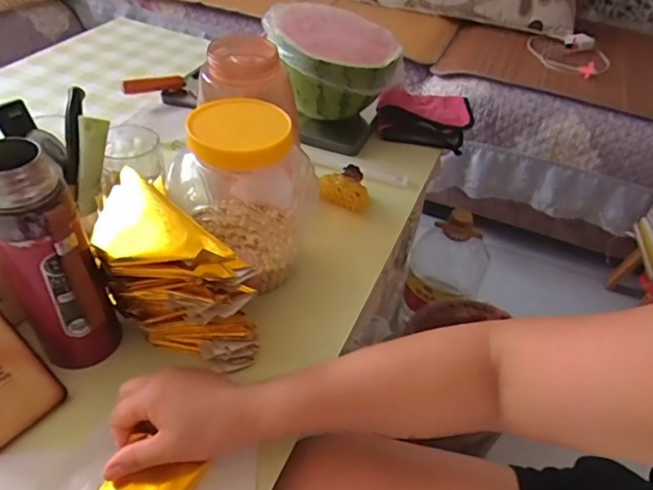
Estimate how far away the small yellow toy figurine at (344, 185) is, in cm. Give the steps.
Edges: (319, 190), (367, 190)
Physical span ≈ 6.7 cm
Span in pixels = 367 - 319 = 48 px
Focal length ≈ 510 px
Depth = focal length × physical span / span in pixels = 510 × 6.7 / 48 = 71.2 cm
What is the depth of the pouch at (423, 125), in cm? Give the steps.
Edges: (376, 108), (471, 127)
Physical span ≈ 17.0 cm
Span in pixels = √((471 - 376)² + (127 - 108)²) = 97 px
Depth = focal length × physical span / span in pixels = 510 × 17.0 / 97 = 89.4 cm
